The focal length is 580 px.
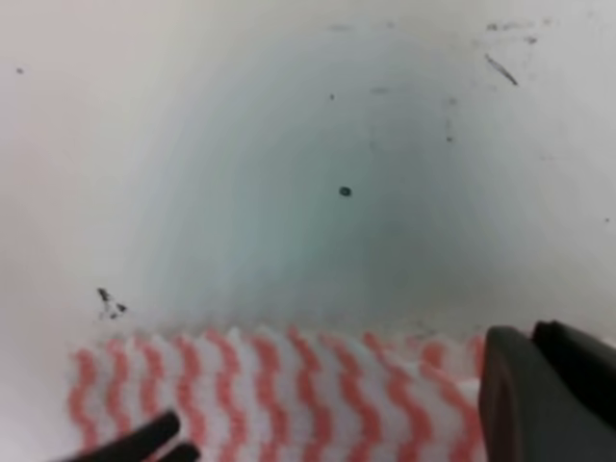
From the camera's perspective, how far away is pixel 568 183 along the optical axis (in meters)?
0.169

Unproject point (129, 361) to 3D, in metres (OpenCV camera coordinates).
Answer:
(-0.060, 0.041, 0.211)

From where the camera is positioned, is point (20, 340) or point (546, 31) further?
point (20, 340)

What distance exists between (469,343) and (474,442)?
1.07 inches

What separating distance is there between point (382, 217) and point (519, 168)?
0.043 metres

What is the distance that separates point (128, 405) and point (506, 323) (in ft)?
0.424

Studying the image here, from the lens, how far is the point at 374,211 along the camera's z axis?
7.48 inches

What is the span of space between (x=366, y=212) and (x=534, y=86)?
6.3 cm

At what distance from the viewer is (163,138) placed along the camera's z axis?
0.755 ft

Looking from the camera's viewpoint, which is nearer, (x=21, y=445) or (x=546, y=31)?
(x=546, y=31)

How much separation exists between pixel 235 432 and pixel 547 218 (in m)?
0.116

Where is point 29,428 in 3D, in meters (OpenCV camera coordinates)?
(-0.102, 0.069, 0.226)

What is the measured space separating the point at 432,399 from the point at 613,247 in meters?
0.065

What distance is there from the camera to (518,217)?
172 millimetres

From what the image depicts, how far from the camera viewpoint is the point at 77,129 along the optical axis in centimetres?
24.8

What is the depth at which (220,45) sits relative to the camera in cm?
22.8

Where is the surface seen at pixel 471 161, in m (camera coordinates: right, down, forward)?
(0.054, -0.027, 0.181)

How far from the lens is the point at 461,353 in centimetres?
17.0

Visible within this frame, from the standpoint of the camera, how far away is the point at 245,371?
0.637ft

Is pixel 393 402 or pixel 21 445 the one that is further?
pixel 21 445

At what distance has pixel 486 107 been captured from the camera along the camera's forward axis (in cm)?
18.2
